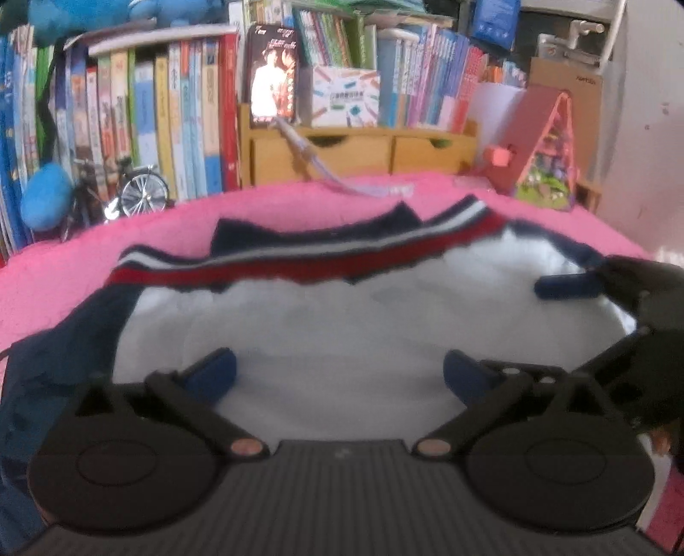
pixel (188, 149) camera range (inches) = 15
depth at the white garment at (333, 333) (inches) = 6
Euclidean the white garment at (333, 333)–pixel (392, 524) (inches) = 5
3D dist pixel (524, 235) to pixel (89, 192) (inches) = 19
